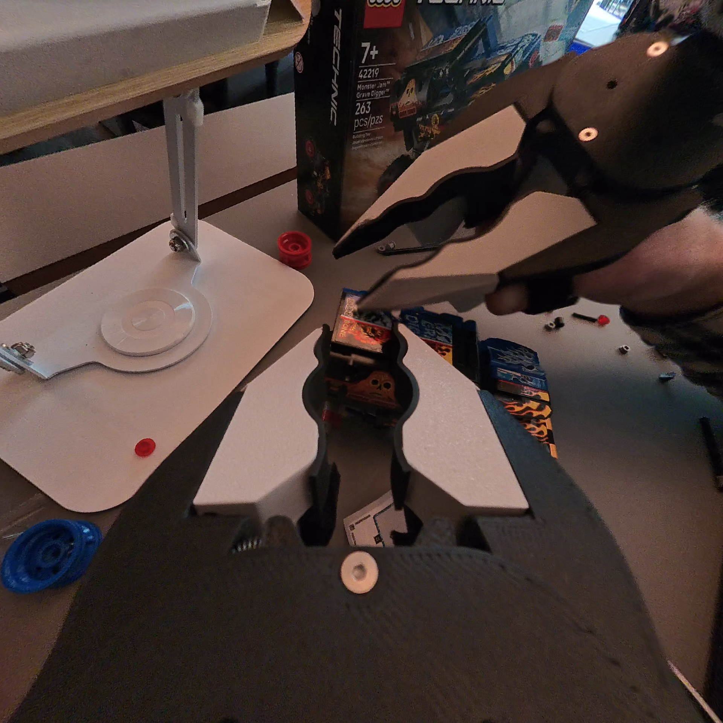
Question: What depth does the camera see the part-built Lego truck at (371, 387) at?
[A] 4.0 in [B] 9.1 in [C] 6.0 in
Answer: C

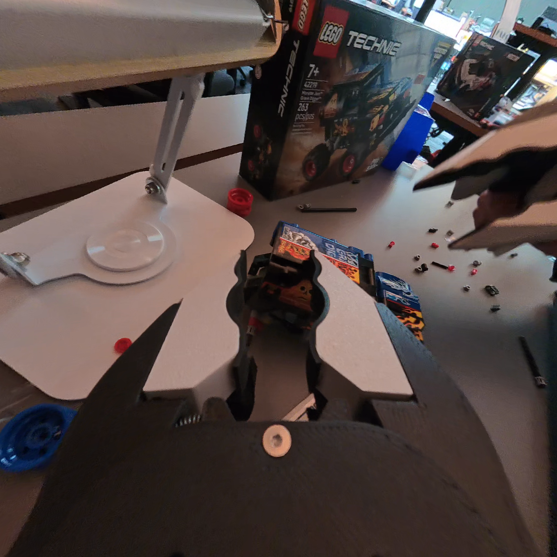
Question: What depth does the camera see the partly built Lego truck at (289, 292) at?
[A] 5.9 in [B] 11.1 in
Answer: A

